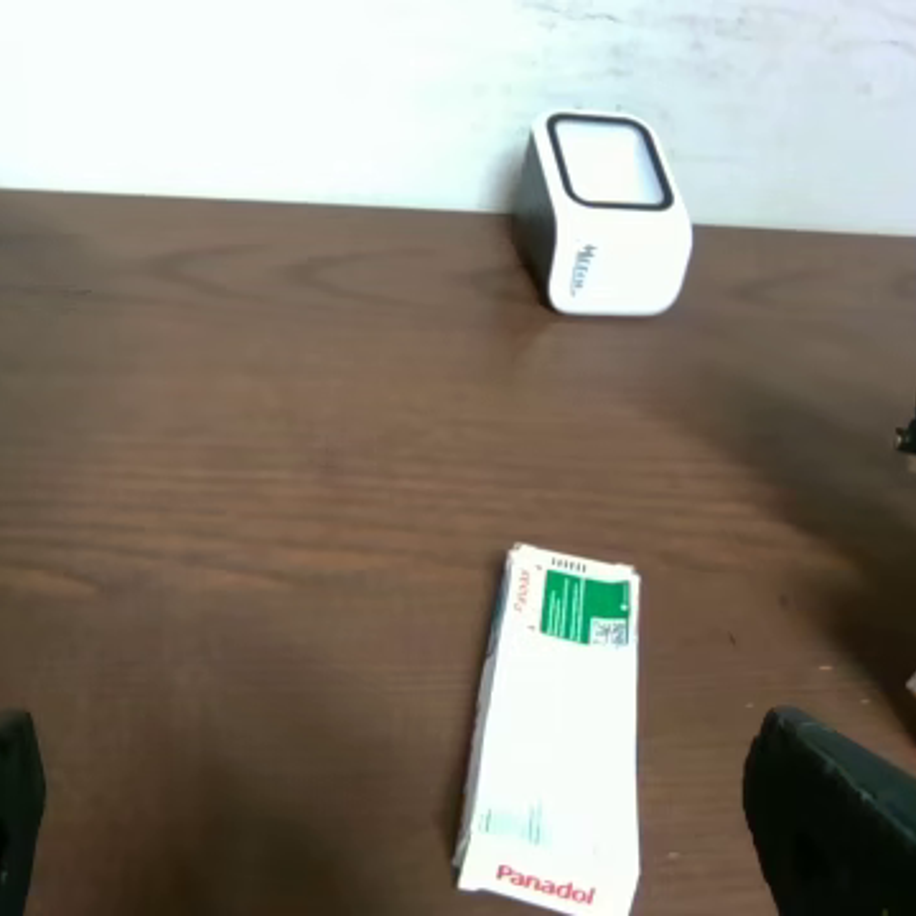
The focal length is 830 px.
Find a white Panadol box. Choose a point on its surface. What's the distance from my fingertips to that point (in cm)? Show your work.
Where the fingertips would meet: pixel (387, 753), depth ≈ 9.5 cm
White Panadol box: pixel (550, 810), depth ≈ 25.6 cm
Forward = object depth - fingertip depth = 25.6 - 9.5 = 16.1 cm
Right of the fingertips ≈ 4.9 cm
Down from the fingertips ≈ 7.5 cm
Straight-line distance = √(forward² + right² + down²) = √(16.1² + 4.9² + 7.5²) = 18.4 cm
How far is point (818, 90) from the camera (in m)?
0.583
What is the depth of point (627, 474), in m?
0.413
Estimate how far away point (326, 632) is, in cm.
32.0
